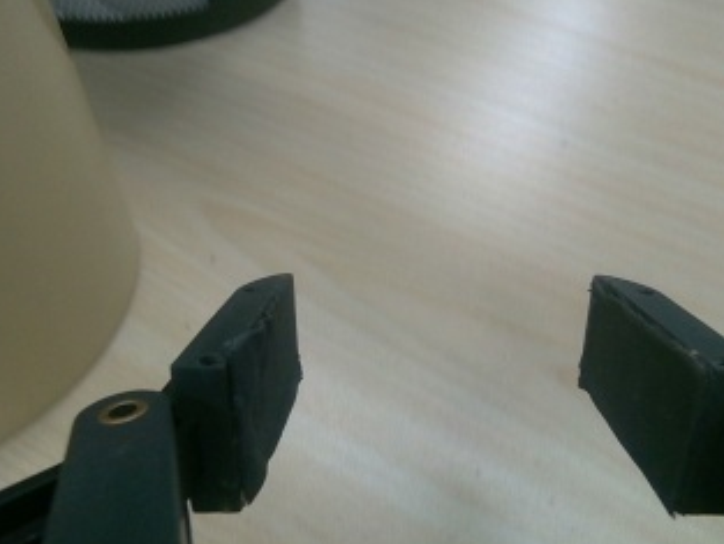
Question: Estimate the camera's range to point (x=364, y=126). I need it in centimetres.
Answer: About 23.5 centimetres.

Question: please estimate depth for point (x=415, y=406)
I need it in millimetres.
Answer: 162 millimetres.

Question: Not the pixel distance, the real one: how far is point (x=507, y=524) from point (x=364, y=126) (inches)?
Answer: It's about 6.8 inches.

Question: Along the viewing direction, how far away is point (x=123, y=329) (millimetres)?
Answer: 176 millimetres.

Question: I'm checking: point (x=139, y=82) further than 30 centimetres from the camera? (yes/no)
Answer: no

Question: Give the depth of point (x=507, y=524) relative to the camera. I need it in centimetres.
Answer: 14.2 centimetres or so.

